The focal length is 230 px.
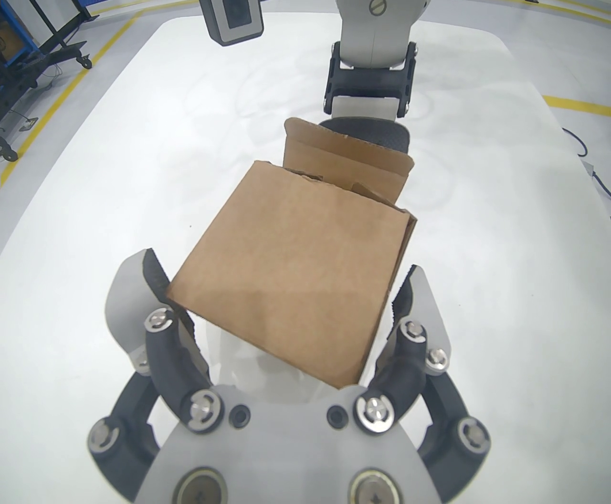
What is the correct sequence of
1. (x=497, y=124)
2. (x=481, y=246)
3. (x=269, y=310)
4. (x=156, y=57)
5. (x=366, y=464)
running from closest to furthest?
(x=366, y=464), (x=269, y=310), (x=481, y=246), (x=497, y=124), (x=156, y=57)

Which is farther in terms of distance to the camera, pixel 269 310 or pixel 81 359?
pixel 81 359

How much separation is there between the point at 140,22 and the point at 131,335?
319.2 centimetres

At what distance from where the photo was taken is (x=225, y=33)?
145mm

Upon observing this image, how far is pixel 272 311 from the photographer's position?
0.093m

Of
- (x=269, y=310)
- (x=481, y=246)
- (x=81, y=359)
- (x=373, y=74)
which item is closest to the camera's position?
(x=269, y=310)

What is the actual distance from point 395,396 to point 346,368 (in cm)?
2.3

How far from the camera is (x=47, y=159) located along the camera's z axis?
3.898 ft

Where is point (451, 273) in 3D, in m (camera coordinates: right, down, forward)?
(0.126, 0.013, 0.176)

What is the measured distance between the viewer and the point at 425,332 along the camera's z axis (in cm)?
8.2

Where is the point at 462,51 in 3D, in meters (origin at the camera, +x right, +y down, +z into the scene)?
(0.257, -0.307, 0.312)

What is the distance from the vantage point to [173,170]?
23.0 cm

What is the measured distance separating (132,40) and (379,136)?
2.740 m

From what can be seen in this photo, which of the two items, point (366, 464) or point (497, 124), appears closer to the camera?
point (366, 464)

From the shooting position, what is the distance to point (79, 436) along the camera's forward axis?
137 millimetres

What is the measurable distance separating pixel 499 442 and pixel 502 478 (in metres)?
0.021

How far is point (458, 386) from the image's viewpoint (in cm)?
14.4

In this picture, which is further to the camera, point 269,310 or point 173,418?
point 173,418

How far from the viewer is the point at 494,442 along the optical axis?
129mm

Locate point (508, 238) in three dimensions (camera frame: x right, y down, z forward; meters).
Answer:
(0.187, -0.015, 0.187)

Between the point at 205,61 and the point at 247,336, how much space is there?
396mm

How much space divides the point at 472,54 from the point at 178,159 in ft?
1.459

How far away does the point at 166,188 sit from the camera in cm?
22.0
